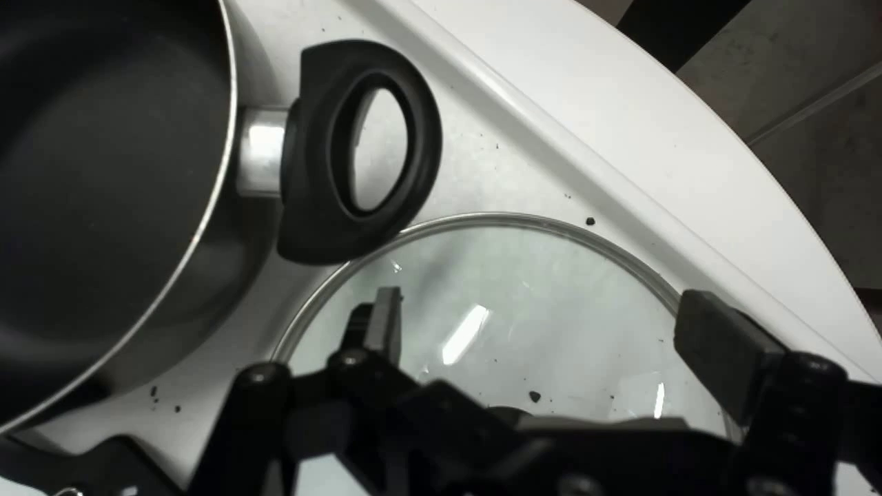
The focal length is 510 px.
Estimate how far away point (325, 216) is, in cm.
16.9
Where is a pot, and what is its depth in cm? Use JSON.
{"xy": [111, 171], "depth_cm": 29.4}
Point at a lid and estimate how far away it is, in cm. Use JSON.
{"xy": [523, 275], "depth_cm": 27.5}
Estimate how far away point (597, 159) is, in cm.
26.3
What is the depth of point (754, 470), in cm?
7.6
